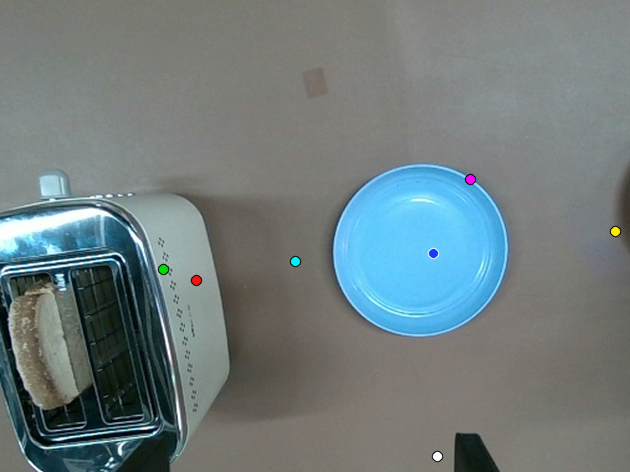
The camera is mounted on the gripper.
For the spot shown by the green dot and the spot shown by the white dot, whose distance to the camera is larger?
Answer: Farther: the spot shown by the white dot
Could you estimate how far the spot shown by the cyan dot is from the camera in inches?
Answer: The camera is 23in from the spot shown by the cyan dot.
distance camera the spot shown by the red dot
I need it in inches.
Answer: Depth: 20in.
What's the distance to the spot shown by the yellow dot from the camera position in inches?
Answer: Looks like 22in.
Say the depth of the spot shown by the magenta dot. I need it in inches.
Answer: It's 21in away.
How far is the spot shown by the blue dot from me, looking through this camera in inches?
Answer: The camera is 22in from the spot shown by the blue dot.
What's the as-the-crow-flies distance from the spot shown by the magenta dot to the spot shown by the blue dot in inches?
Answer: approx 4in
